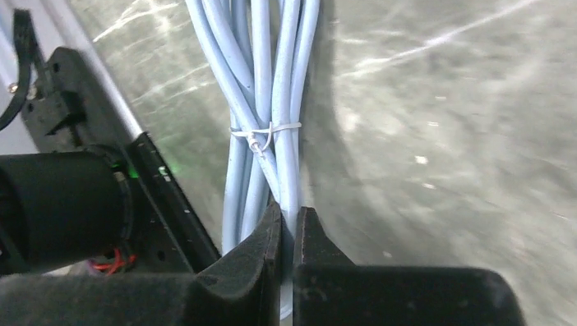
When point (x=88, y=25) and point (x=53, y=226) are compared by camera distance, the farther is point (x=88, y=25).
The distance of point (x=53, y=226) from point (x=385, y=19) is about 0.178m.
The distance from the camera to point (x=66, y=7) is 0.245m.
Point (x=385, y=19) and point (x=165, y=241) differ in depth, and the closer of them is point (x=385, y=19).
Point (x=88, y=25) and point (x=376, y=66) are 0.194m apart.
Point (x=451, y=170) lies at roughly 0.140m from the camera.
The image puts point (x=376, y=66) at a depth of 0.151m.
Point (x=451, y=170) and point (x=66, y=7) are 0.259m apart.
